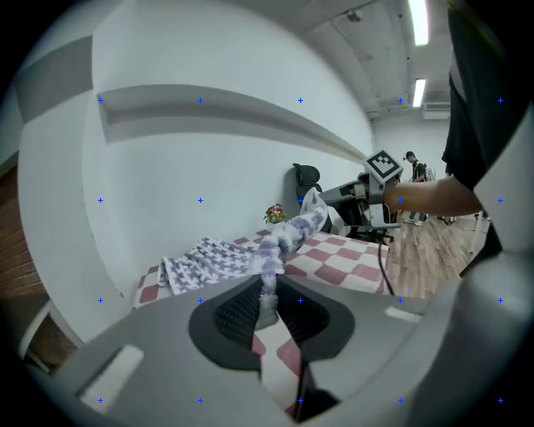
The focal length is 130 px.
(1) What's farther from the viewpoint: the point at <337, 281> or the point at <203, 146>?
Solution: The point at <203, 146>
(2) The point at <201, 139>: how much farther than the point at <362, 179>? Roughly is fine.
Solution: 0.31 m
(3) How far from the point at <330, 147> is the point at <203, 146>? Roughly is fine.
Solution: 1.44 m
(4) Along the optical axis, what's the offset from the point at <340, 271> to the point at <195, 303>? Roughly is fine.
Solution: -0.26 m
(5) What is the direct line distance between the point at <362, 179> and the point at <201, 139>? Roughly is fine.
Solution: 0.68 m
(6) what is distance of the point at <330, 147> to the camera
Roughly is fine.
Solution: 1.34 m
